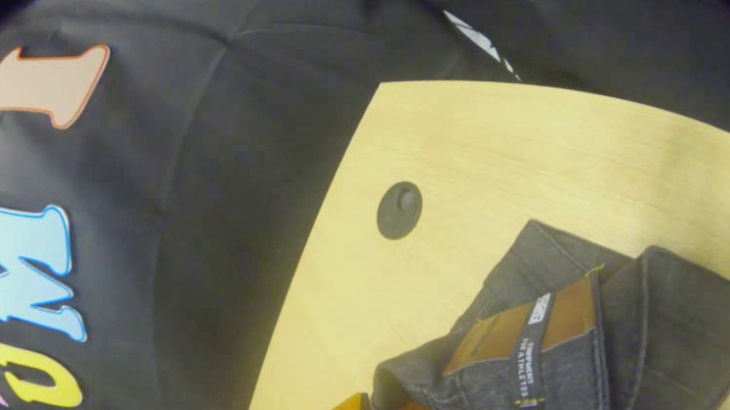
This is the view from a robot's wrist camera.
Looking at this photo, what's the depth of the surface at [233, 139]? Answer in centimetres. approximately 45.3 centimetres
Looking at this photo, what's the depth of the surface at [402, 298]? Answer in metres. approximately 0.246 metres
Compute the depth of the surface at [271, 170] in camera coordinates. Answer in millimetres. approximately 500 millimetres
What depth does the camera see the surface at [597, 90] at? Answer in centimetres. approximately 38.3 centimetres
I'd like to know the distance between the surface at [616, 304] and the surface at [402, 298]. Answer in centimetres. approximately 17.6 centimetres
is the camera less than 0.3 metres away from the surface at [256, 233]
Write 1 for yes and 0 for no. 0
